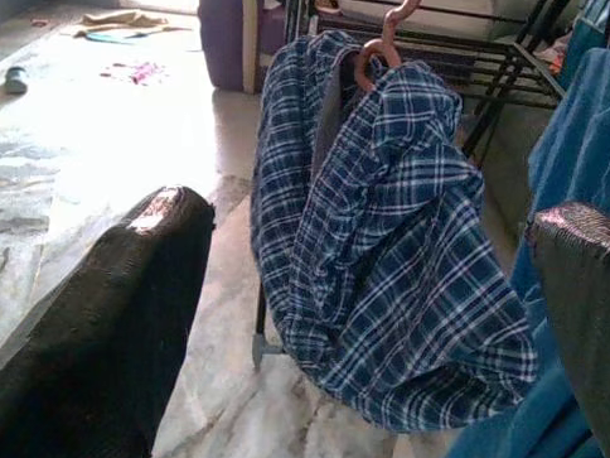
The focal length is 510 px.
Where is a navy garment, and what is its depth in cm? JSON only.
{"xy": [396, 311], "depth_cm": 32.5}
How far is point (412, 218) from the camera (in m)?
0.32
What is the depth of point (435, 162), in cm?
30.7
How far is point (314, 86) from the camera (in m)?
0.43
